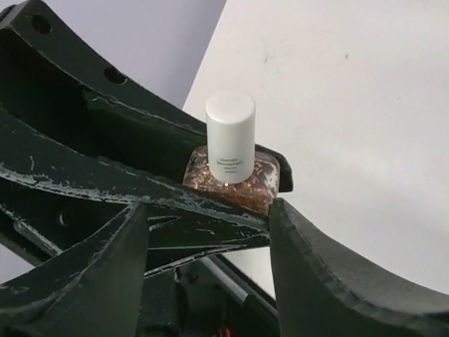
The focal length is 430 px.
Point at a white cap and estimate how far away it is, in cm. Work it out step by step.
Location: (231, 106)
Opposite edges: (207, 137), (254, 137)
Span in the image = 254 - 207 = 47 px
Actual span ≈ 1.5 cm
Distance from the camera = focal length · actual span / span in the image = 430 · 1.5 / 47 = 13.7 cm
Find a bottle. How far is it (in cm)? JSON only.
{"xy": [231, 170], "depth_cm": 14.4}
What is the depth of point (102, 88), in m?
0.164
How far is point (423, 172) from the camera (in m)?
0.371
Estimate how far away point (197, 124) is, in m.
0.170
